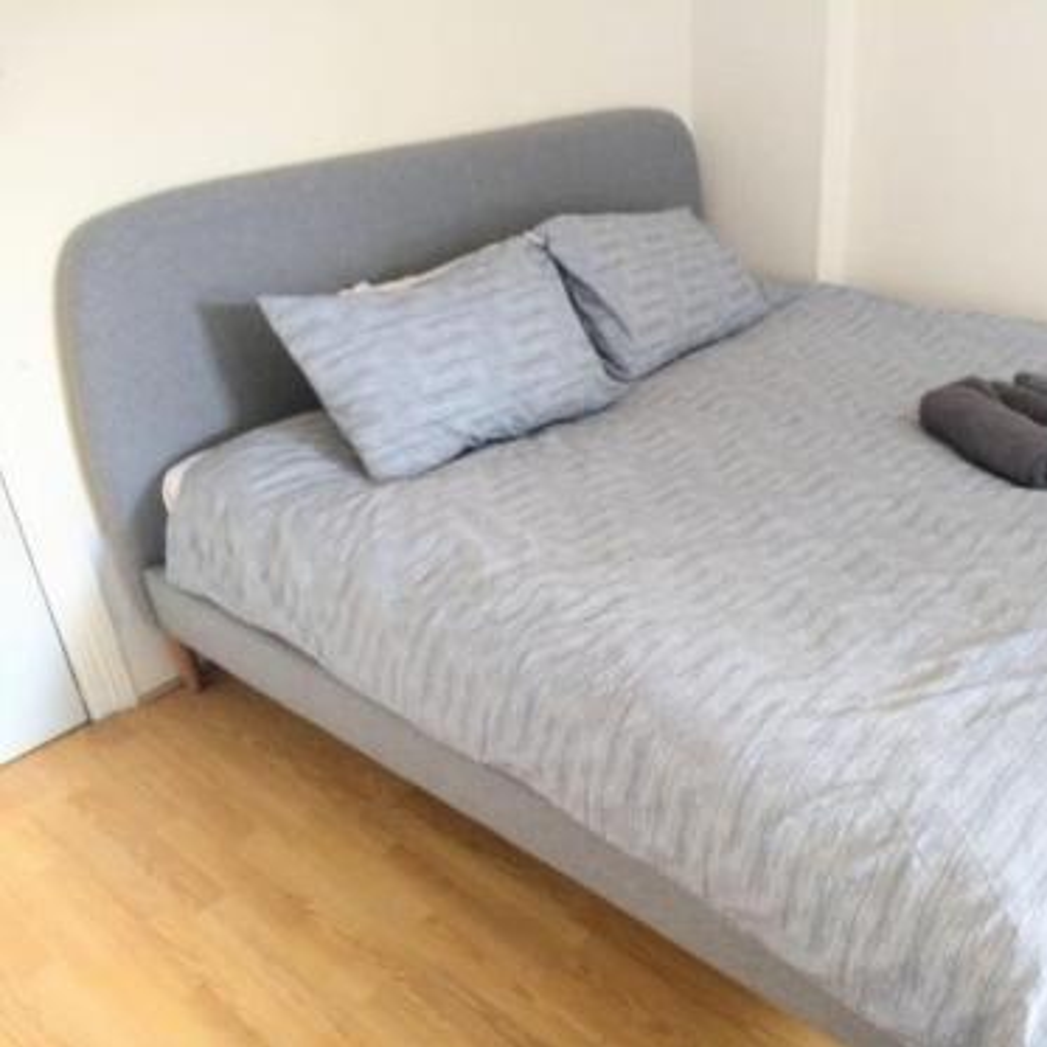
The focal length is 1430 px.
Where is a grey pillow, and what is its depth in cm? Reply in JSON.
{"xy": [444, 357], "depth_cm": 262.4}
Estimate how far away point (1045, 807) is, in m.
1.802
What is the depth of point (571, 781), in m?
2.096
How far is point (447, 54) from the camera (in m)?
3.073
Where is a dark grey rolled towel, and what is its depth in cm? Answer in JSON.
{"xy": [1003, 439], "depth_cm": 252.6}
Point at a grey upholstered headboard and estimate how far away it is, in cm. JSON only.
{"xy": [296, 239], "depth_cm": 279.1}
